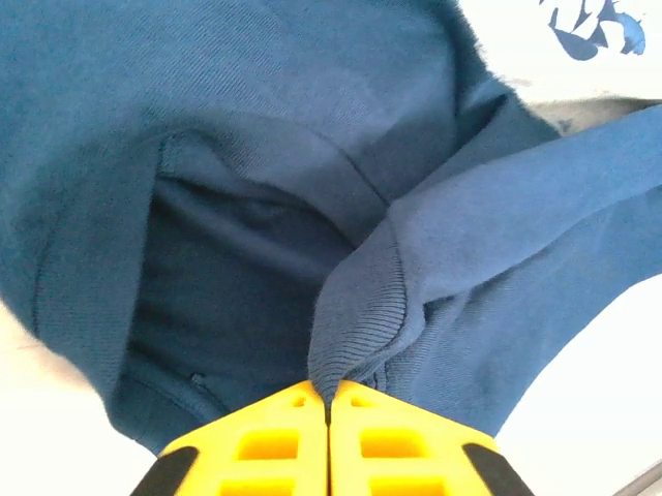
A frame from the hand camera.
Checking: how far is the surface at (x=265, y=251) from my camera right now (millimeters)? 135 mm.
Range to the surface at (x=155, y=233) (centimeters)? Somewhere near 12.9 cm.
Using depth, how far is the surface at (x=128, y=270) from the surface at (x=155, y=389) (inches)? Looks like 1.7 in.
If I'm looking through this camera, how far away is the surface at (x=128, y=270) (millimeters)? Depth: 110 mm.
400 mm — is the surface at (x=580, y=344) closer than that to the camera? Yes
